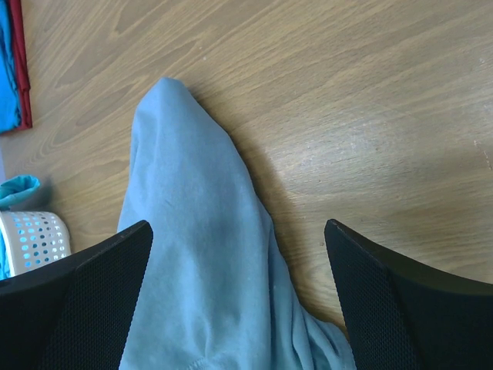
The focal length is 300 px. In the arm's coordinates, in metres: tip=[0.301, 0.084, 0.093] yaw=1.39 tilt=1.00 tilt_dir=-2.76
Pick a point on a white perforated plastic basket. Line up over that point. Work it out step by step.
White perforated plastic basket: at (36, 238)
Going straight down, the gripper lands at: (312, 207)
Error right in the image ≈ -0.405 m
Error up in the image ≈ -0.073 m
Image right, in the arm's axes = (cos(yaw), sin(yaw)) = (cos(1.39), sin(1.39)) = (0.180, 0.984)
Image up, in the arm's axes = (-sin(yaw), cos(yaw)) = (-0.984, 0.180)
Move = error right × image right + error up × image up = -0.405 × (0.180, 0.984) + (-0.073) × (-0.984, 0.180) = (-0.001, -0.412) m
New position = tip + move = (0.301, 0.084) + (-0.001, -0.412) = (0.300, -0.328) m
Length of the move = √((-0.001)² + (-0.412)²) = 0.412 m
Already lined up (within 0.02 m)? 0.412 ≥ 0.02, so no
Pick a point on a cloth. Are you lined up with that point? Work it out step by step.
Cloth: at (218, 306)
Going straight down, the gripper lands at: (312, 207)
Error right in the image ≈ -0.043 m
Error up in the image ≈ -0.065 m
Image right, in the arm's axes = (cos(yaw), sin(yaw)) = (cos(1.39), sin(1.39)) = (0.180, 0.984)
Image up, in the arm's axes = (-sin(yaw), cos(yaw)) = (-0.984, 0.180)
Move = error right × image right + error up × image up = -0.043 × (0.180, 0.984) + (-0.065) × (-0.984, 0.180) = (0.056, -0.054) m
New position = tip + move = (0.301, 0.084) + (0.056, -0.054) = (0.357, 0.030) m
Length of the move = √(0.056² + (-0.054)²) = 0.078 m
Lined up (within 0.02 m)? 0.078 ≥ 0.02, so no
